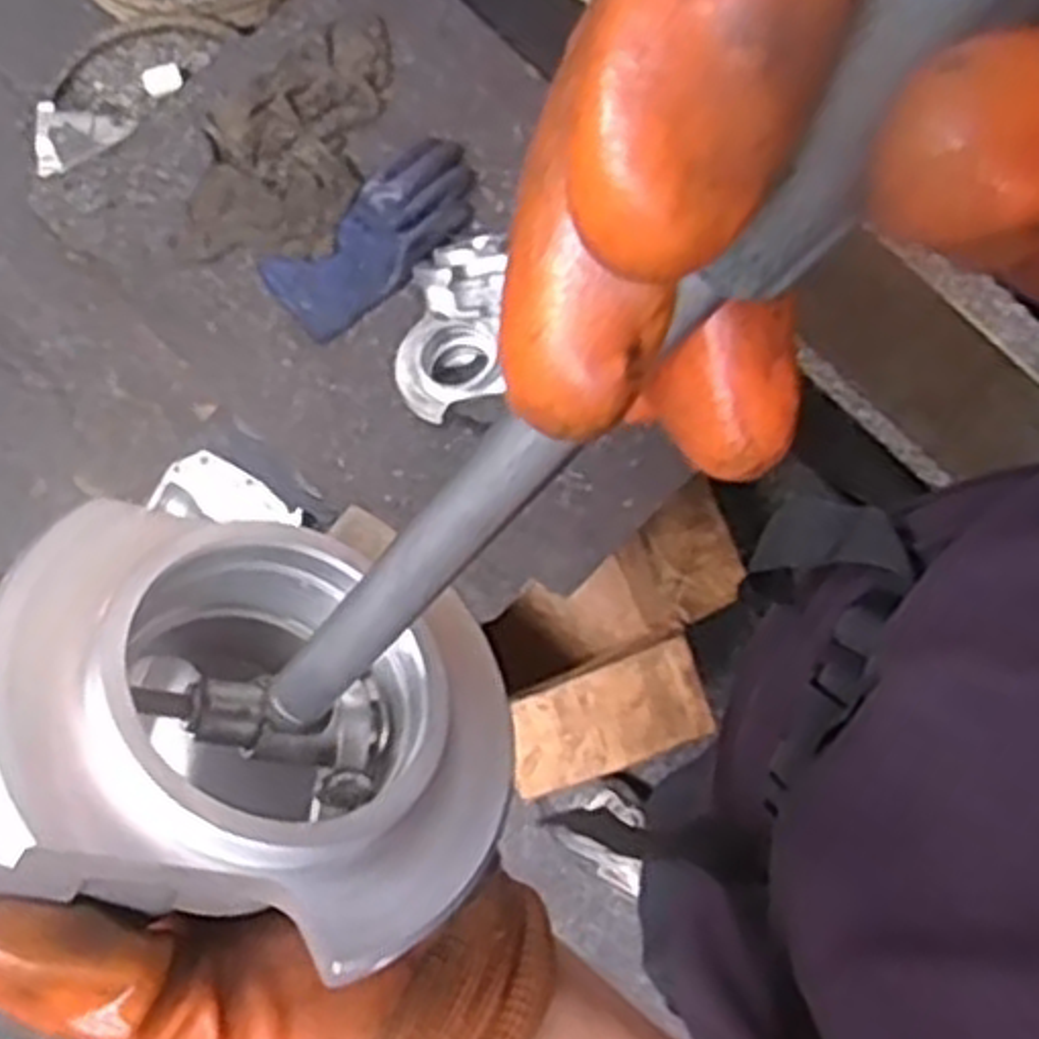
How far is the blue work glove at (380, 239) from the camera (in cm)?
120.3
